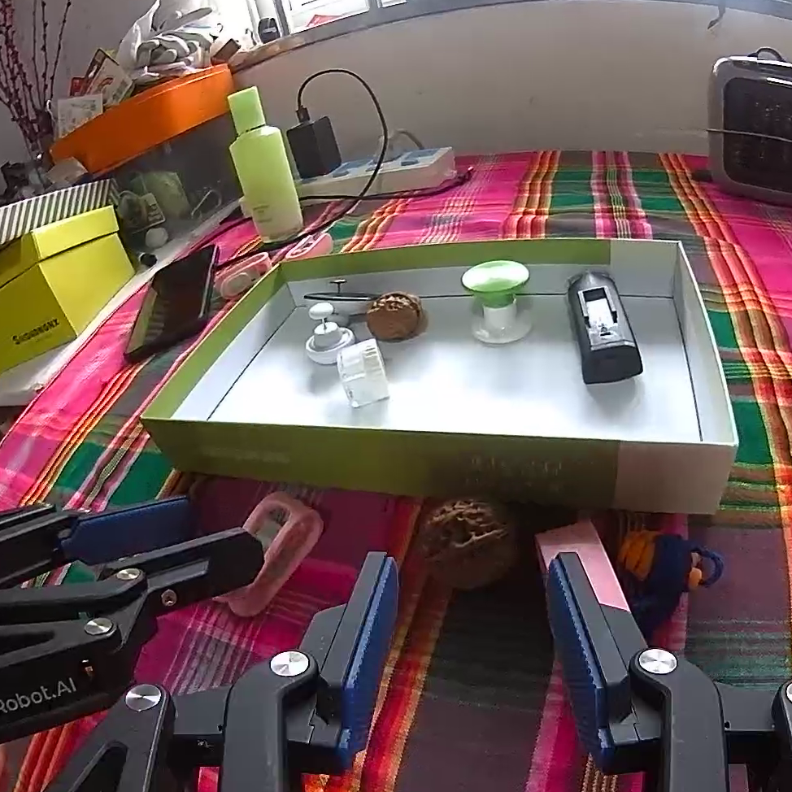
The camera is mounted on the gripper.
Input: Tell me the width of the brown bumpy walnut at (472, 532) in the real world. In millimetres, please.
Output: Approximately 30 mm
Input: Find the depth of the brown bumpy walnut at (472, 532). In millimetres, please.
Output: Approximately 144 mm
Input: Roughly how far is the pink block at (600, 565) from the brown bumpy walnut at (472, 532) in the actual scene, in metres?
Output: Approximately 0.04 m
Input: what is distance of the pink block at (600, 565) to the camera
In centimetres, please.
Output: Approximately 13 cm
